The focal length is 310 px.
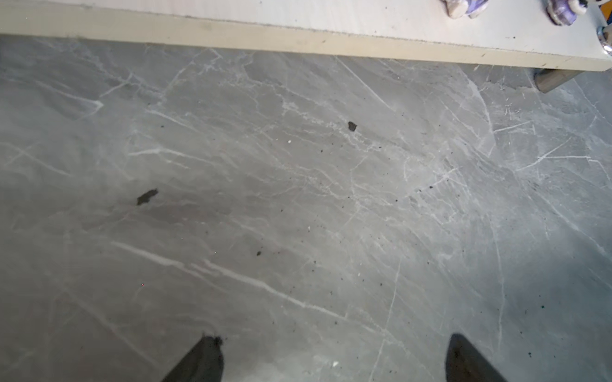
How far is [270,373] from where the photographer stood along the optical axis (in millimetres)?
162

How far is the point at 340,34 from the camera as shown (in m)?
0.149

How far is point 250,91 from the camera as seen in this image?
0.647 feet

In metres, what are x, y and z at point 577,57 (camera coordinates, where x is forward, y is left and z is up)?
(0.236, -0.228, 0.105)

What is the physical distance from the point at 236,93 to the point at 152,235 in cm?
9.0

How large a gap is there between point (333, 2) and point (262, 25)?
0.043m

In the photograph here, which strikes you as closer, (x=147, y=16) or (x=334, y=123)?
(x=147, y=16)

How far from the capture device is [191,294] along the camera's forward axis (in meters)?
0.159

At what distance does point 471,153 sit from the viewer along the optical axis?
0.837ft

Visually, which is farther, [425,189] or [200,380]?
[425,189]

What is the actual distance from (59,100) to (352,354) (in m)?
0.194

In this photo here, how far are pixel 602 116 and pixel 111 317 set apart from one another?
20.90 inches

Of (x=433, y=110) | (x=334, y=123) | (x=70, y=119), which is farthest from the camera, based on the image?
(x=433, y=110)

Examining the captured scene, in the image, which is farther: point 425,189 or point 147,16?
point 425,189

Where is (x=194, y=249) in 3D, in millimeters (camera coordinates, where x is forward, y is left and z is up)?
(165, 55, -27)

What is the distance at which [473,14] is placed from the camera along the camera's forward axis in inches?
7.43

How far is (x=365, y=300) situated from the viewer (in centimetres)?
18.9

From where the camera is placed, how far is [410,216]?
0.216m

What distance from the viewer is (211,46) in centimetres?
13.8

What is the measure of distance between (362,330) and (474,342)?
0.088 metres

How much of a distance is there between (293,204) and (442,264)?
11.5 centimetres

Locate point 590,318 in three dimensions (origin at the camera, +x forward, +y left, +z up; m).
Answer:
(0.256, -0.249, -0.105)

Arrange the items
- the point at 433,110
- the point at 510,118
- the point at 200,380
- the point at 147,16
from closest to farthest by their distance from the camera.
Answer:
the point at 200,380, the point at 147,16, the point at 433,110, the point at 510,118
